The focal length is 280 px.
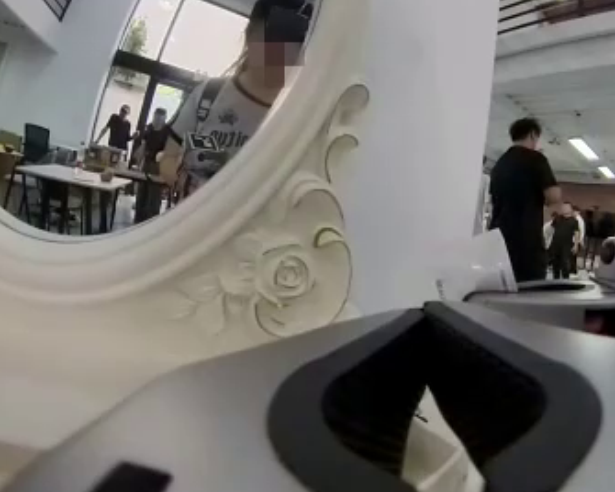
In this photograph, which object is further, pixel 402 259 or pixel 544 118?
pixel 544 118

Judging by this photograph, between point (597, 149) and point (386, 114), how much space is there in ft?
17.413

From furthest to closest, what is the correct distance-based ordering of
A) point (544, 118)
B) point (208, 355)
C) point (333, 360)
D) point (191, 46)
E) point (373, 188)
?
point (544, 118), point (373, 188), point (208, 355), point (191, 46), point (333, 360)

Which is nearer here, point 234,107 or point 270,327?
point 234,107

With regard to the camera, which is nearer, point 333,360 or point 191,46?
point 333,360

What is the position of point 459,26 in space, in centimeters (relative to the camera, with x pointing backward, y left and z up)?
(-35.7, -26.3, 41.3)

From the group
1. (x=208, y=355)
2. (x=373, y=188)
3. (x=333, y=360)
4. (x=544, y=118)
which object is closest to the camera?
(x=333, y=360)

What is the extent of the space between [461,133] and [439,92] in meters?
0.093

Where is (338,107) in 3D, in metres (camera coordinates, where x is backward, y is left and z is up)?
(-0.275, -0.027, 0.148)

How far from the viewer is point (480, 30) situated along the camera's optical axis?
14.97 inches

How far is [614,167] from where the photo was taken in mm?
2652

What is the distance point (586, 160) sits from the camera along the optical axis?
9.430 feet

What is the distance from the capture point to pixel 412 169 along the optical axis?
15.26 inches

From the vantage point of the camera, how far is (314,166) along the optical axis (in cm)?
29.0

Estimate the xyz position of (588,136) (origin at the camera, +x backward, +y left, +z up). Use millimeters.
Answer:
(-2705, -4489, 1599)

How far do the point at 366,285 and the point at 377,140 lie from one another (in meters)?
0.207

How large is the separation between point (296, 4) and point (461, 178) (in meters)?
0.398

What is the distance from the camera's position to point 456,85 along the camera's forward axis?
0.386m

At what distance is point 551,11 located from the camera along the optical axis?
159.5cm

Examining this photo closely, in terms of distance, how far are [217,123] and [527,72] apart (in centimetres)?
370.4

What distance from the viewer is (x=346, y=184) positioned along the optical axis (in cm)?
34.7

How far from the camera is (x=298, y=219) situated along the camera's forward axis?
0.980 feet

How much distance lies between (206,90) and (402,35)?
0.295 metres
